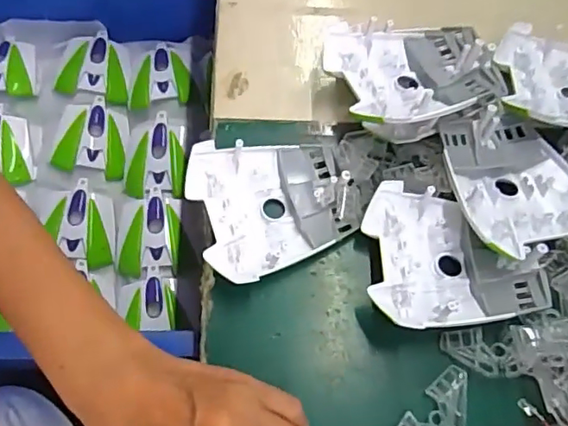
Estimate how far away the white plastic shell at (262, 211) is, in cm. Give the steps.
Endpoints: (184, 194), (359, 194)
True size ≈ 12.1 cm
Size in the image = 359 - 184 = 175 px
Focal length ≈ 550 px
Distance from the camera = focal length × true size / size in the image = 550 × 12.1 / 175 = 38.0 cm
